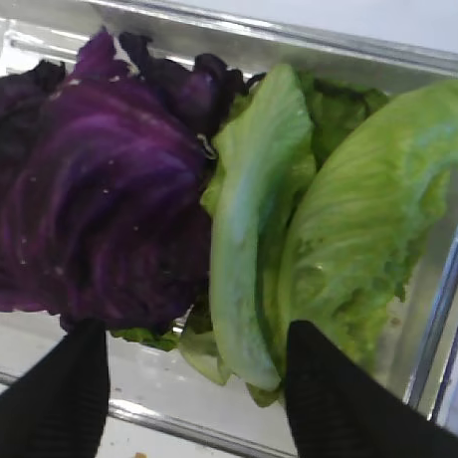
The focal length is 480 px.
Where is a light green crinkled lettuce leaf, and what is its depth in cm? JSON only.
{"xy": [366, 213], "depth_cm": 15.0}
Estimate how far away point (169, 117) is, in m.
0.163
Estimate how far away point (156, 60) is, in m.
0.179
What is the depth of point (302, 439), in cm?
10.4
